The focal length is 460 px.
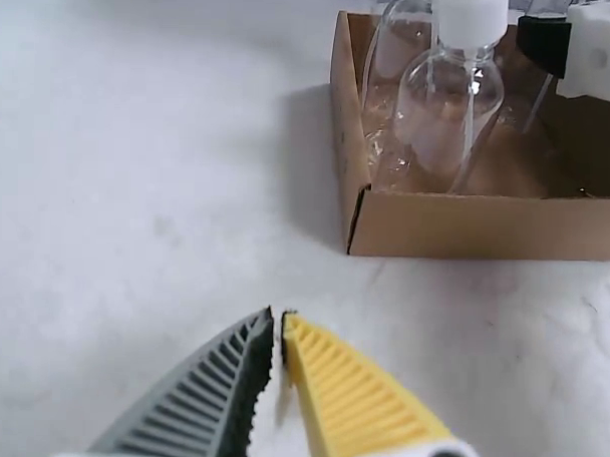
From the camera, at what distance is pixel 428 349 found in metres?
0.232

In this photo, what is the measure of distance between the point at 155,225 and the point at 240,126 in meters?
0.101

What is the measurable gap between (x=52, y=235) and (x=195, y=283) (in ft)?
0.291

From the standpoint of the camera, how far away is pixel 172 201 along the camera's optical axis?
0.925 feet

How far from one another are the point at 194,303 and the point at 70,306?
0.062 m

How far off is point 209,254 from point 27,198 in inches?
4.55

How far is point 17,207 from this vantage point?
266mm

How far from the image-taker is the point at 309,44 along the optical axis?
1.300 feet

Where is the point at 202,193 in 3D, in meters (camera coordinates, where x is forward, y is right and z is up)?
(0.288, -0.065, 0.022)

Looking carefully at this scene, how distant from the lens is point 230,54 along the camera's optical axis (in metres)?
0.376

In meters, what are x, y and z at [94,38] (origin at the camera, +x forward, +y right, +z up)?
(0.367, -0.170, 0.154)

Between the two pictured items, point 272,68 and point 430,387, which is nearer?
point 430,387

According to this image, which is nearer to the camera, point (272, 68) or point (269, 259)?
point (269, 259)

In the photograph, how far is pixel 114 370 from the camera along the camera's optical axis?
21.9 cm

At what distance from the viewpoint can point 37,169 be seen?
0.285 m

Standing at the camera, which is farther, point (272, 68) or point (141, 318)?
point (272, 68)

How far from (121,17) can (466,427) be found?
15.69 inches

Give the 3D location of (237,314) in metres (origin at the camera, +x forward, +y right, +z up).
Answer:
(0.240, -0.036, -0.045)

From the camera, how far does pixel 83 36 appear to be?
0.366m

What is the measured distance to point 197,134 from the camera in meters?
0.319

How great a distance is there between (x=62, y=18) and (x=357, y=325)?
351 mm
